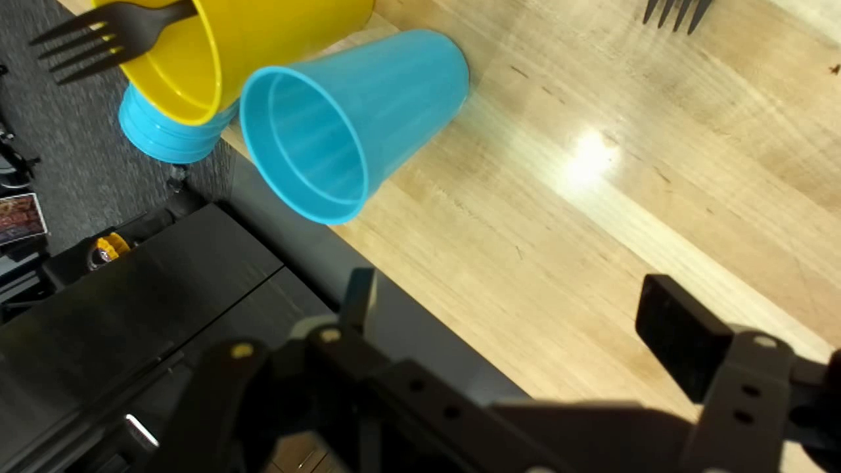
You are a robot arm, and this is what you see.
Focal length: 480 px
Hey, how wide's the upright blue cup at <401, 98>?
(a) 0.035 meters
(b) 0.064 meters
(b) 0.064 meters
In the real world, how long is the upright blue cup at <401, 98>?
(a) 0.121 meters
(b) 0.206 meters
(a) 0.121 meters
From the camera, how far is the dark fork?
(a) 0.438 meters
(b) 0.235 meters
(b) 0.235 meters
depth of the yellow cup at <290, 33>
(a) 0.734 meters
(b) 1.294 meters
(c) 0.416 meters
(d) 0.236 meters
(d) 0.236 meters
